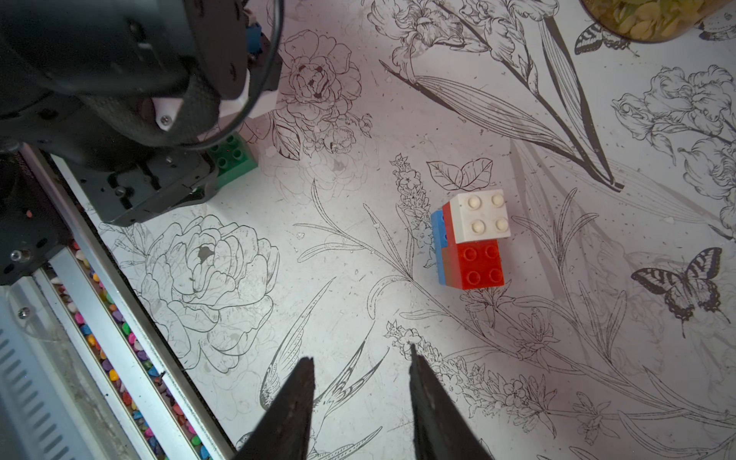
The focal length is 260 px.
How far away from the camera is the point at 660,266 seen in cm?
24.7

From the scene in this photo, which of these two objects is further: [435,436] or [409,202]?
[409,202]

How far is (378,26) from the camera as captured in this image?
28.6 cm

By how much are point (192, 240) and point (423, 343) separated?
0.242 metres

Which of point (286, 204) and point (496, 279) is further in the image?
point (286, 204)

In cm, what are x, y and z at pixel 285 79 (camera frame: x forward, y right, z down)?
(27.9, -8.2, -14.6)

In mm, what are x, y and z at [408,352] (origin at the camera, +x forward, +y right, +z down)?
(239, 43, 110)

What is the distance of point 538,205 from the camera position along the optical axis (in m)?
0.256

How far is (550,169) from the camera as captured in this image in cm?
26.1

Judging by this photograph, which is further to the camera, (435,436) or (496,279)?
(496,279)

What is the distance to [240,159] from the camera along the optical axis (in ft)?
0.801

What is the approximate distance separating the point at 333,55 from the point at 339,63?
0.011 meters

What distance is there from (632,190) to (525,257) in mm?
127

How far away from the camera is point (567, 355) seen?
237mm

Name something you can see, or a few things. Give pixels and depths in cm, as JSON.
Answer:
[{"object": "white brick", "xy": [484, 214], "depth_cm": 17.7}, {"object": "red brick", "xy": [475, 265], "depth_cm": 19.1}, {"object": "blue brick", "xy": [437, 243], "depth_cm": 23.9}]

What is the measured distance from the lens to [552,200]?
257 millimetres

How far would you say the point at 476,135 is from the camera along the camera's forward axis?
0.877ft

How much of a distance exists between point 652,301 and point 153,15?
394 mm
